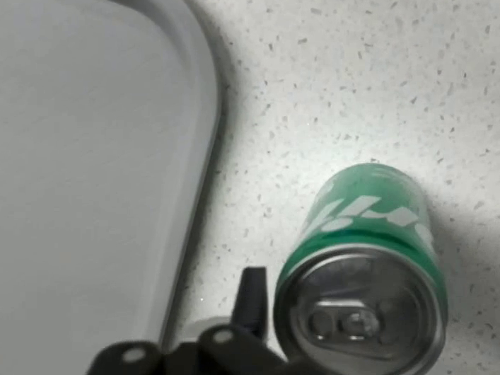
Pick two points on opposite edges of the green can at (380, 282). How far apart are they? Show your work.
Actual span: about 5.1 cm
Edges: (297, 243), (446, 313)
Span in the image = sqrt((446 - 297)^2 + (313 - 243)^2) = 165 px
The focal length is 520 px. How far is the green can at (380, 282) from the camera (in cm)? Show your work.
Distance from the camera = focal length * actual span / span in the image = 520 * 5.1 / 165 = 16.1 cm
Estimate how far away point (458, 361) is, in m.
0.279
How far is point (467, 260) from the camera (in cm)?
26.0
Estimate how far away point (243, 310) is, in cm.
13.2
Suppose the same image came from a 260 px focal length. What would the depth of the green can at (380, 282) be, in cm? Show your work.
Distance from the camera = focal length * actual span / span in the image = 260 * 5.1 / 165 = 8.0 cm
